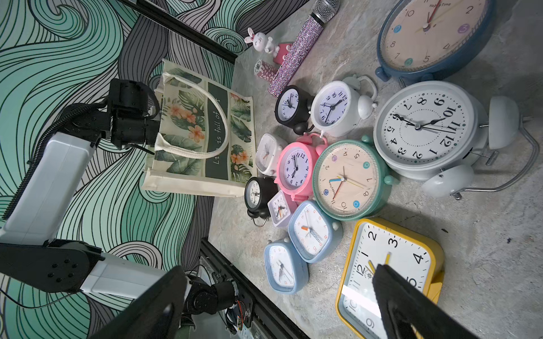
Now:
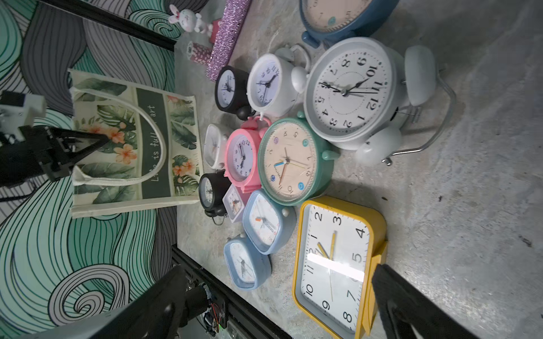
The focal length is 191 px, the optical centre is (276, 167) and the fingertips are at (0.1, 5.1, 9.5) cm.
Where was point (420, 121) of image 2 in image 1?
[494, 163]
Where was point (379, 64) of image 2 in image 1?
[458, 107]
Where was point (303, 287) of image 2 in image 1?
[346, 301]
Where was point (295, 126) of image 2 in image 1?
[357, 148]
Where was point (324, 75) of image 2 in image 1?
[396, 108]
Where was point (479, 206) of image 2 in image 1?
out of view
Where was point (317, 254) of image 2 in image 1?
[366, 271]
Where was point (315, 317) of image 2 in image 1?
[358, 333]
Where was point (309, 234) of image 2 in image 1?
[359, 250]
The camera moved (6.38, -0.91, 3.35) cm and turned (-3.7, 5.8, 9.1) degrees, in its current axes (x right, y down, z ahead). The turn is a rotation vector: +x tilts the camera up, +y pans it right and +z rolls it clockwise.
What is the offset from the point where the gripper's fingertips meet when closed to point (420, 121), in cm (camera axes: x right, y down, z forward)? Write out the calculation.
In image 1: (494, 163)
Lens distortion: small
Without the rotation = (494, 163) rotated by (3.7, -5.8, -9.1) degrees = (452, 122)
Parallax in x = 452 - 420 = 32 px
Pixels from centre = 452 - 276 = 176 px
Depth = (focal length · move right - pixels from centre · move ahead) / parallax = (191 · 6.38 - 176 · 3.35) / 32 = (1218.58 - 589.6) / 32 = 628.98 / 32 = 19.7 cm
Right of the camera ≈ 14.9 cm
Down from the camera ≈ -4.5 cm
Offset = (right, down, depth) - fingertips = (14.9, -4.5, 19.7) - (0.1, 5.1, 9.5) = (14.8, -9.6, 10.2) cm
Would the fingertips close on that exact spot? no
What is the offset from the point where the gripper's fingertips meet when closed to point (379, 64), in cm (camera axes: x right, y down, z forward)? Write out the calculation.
In image 1: (458, 107)
Lens distortion: small
Without the rotation = (458, 107) rotated by (3.7, -5.8, -9.1) degrees = (417, 74)
Parallax in x = 417 - 379 = 38 px
Pixels from centre = 417 - 276 = 141 px
Depth = (focal length · move right - pixels from centre · move ahead) / parallax = (191 · 6.38 - 141 · 3.35) / 38 = (1218.58 - 472.35) / 38 = 746.23 / 38 = 19.6 cm
Right of the camera ≈ 10.5 cm
Down from the camera ≈ -9.8 cm
Offset = (right, down, depth) - fingertips = (10.5, -9.8, 19.6) - (0.1, 5.1, 9.5) = (10.4, -14.9, 10.1) cm
Would the fingertips close on that exact spot? no
